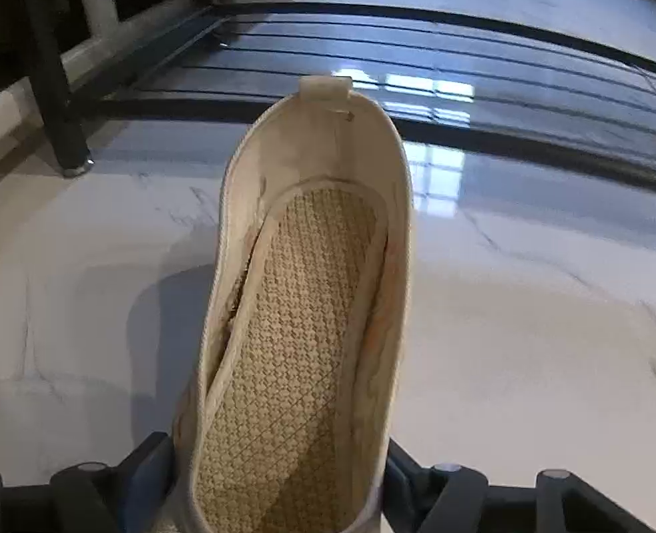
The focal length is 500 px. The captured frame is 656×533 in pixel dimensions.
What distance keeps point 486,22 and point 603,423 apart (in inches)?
17.82

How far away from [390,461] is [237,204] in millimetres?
100

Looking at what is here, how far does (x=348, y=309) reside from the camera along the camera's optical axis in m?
0.156

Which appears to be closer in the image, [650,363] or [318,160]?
[318,160]

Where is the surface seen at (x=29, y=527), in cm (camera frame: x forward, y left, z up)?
(6.8, 5.3, -4.6)

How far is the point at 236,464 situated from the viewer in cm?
12.6

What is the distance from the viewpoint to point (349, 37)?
60.9 centimetres

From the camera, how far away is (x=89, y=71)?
15.44 inches

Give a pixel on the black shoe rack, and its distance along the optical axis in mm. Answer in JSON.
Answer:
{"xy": [400, 63], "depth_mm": 527}

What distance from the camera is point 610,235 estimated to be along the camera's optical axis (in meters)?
0.309

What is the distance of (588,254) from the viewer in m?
0.293

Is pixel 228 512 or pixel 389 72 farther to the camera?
pixel 389 72

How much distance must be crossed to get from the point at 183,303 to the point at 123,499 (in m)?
0.181

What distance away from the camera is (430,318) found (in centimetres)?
25.2

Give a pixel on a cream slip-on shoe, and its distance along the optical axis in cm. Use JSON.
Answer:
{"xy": [301, 323], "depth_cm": 15.3}

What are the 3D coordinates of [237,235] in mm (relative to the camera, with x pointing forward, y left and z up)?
(167, 30, 11)

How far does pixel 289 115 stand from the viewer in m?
0.176

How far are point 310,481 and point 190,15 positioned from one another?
1.842 feet

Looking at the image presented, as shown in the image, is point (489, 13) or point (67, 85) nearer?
point (67, 85)
